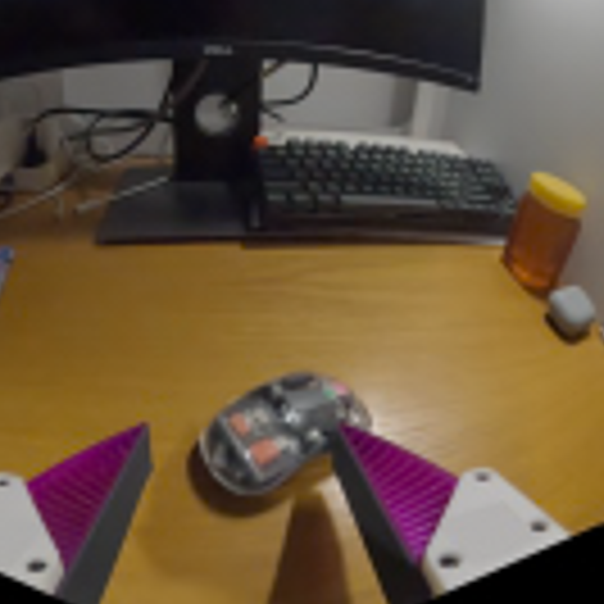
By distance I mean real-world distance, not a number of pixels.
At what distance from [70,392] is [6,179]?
394mm

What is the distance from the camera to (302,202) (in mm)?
374

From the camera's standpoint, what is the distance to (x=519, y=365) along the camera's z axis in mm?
306

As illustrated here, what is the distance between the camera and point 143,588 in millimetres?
145

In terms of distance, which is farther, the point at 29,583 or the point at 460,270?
the point at 460,270

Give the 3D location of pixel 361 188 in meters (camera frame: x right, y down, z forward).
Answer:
(0.064, -0.118, 0.405)

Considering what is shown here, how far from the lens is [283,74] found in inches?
21.63

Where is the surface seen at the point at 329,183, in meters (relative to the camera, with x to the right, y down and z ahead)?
(0.030, -0.121, 0.399)

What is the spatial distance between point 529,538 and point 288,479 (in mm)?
161

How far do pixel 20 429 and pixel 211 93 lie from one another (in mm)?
391

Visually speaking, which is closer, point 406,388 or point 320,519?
point 320,519

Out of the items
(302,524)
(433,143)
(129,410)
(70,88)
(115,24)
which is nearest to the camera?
(302,524)

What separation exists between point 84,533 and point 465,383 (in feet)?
0.90

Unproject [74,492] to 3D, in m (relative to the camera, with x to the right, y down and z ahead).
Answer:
(-0.065, 0.059, 0.095)

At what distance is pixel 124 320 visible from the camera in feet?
0.94

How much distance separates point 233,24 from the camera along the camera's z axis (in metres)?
0.28

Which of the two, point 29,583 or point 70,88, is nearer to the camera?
point 29,583

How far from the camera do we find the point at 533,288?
0.40m

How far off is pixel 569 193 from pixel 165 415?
0.44 meters

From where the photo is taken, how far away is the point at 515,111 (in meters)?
0.46

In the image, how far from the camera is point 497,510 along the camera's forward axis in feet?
0.28

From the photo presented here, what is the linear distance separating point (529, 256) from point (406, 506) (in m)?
0.38

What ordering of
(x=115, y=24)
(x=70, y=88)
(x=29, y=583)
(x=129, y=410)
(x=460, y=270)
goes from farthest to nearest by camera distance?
(x=70, y=88), (x=460, y=270), (x=115, y=24), (x=129, y=410), (x=29, y=583)
